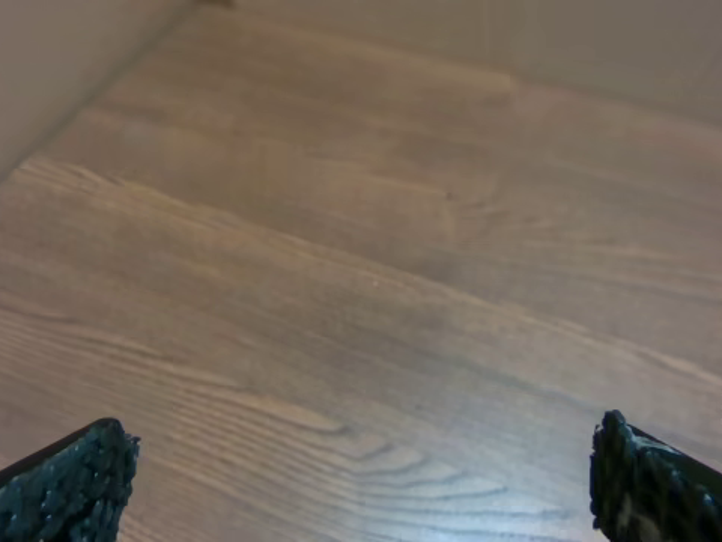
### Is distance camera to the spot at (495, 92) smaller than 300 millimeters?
No.

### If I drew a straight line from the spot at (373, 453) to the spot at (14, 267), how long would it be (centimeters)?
39.9 centimeters.

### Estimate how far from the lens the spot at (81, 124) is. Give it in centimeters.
61.0 centimeters.

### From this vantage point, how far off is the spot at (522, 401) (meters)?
0.415 meters.

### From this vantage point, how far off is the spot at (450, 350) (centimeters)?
44.1 centimeters.

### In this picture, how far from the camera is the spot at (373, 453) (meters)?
0.390 meters.

